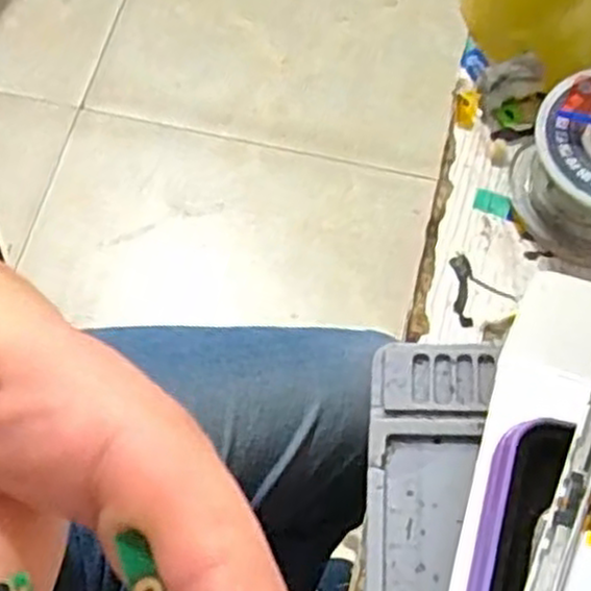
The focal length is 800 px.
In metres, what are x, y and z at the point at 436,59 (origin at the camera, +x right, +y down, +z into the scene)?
(0.232, -0.373, 1.355)

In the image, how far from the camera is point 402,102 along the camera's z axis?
1.281 m

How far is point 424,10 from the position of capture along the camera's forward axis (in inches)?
55.89

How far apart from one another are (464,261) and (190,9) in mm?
1234

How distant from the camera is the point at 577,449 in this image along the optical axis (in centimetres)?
19.2

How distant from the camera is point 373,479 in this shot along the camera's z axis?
0.737 ft

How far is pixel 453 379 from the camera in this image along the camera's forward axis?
241 millimetres

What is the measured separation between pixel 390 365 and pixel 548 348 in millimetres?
48

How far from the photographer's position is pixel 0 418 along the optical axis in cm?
10.1

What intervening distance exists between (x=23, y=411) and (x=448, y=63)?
1.330 metres

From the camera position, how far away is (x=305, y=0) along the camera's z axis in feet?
4.549

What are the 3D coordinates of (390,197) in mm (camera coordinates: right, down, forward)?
(144, -140, 1220)

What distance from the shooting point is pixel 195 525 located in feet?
0.296

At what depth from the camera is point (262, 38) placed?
133.6 cm

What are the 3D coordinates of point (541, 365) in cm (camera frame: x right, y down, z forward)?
(7.3, 2.1, 23.3)
